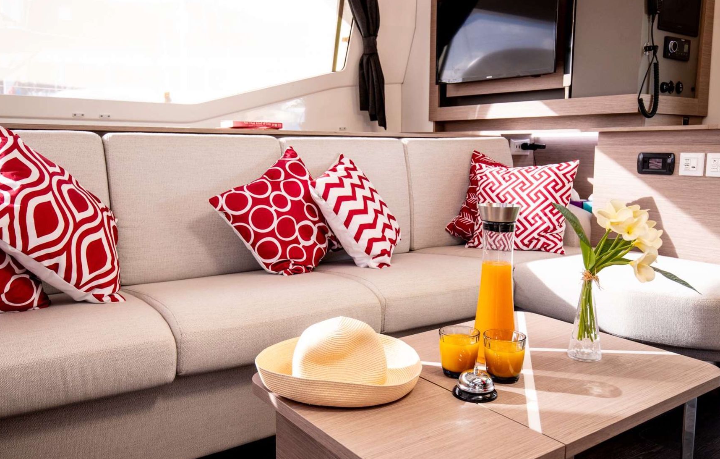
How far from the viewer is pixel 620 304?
190cm

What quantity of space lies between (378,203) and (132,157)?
34.4 inches

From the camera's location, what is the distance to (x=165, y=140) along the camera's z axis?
2113mm

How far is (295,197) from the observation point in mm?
2146

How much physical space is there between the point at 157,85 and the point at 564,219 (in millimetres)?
2779

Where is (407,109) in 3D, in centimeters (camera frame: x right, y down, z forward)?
(38, -95, 495)

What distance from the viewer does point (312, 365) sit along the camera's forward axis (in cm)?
109

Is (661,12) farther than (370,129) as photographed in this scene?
No

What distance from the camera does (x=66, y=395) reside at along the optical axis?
1.36 metres

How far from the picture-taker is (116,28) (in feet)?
12.6

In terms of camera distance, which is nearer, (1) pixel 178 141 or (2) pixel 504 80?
(1) pixel 178 141

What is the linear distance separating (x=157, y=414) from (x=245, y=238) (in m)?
0.66

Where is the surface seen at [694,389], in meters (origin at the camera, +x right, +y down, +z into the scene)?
(0.65, 0.31, 1.21)

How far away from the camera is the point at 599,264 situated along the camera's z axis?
1.32 m

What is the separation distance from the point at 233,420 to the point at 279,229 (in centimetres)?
64

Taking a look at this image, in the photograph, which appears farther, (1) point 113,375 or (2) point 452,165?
(2) point 452,165

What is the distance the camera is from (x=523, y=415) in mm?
1068

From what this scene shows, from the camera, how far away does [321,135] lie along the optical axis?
266cm

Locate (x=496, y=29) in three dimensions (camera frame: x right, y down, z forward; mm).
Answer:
(878, -1290, 4006)

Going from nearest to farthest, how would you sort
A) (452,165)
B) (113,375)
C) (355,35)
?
(113,375) < (452,165) < (355,35)

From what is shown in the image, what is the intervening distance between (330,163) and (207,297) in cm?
90

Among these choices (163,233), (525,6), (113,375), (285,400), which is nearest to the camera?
(285,400)

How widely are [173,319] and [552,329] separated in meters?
0.98
